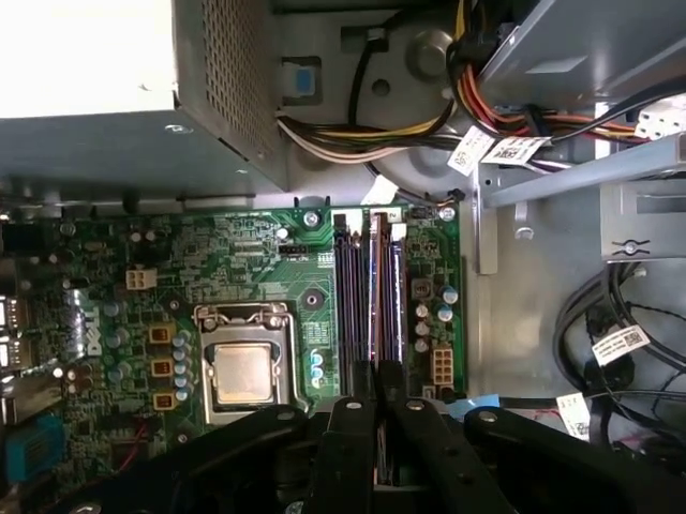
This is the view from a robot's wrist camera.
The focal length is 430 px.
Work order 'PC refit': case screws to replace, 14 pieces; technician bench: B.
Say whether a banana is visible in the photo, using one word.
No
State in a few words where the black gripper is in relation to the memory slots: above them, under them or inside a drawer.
Above the memory slots
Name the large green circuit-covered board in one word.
Motherboard
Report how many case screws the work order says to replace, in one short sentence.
The work order says to replace 14 case screws.
Edge to edge, how wide is the processor at column 240, row 372? Roughly is fine. Tell me briefly.
I'd say 0.03 meters.
